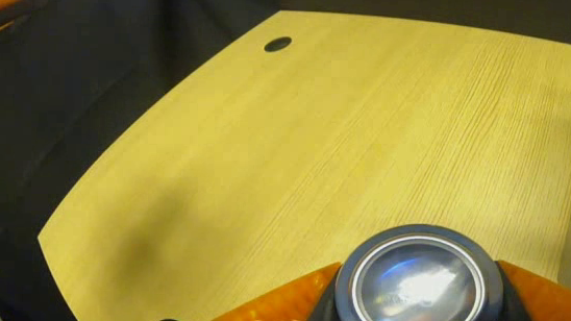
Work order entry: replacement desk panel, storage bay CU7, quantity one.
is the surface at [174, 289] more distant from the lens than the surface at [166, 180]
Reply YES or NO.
NO.
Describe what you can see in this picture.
A light wood-grain table with a dark oval spot near its far edge stands against dark surroundings, with orange gripper fingers and a round, shiny, dark-rimmed part at the bottom of the view.
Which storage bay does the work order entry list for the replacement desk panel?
The replacement desk panel is listed under storage bay CU7.
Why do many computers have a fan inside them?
A fan moves air over the hot components to keep the computer from overheating.
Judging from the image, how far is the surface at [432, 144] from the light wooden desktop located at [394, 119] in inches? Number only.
2.7
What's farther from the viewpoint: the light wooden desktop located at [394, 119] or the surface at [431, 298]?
light wooden desktop located at [394, 119]
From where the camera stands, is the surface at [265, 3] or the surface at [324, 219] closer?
surface at [324, 219]
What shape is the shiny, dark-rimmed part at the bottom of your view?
Round
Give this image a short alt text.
Empty wood-grain table seen past orange gripper
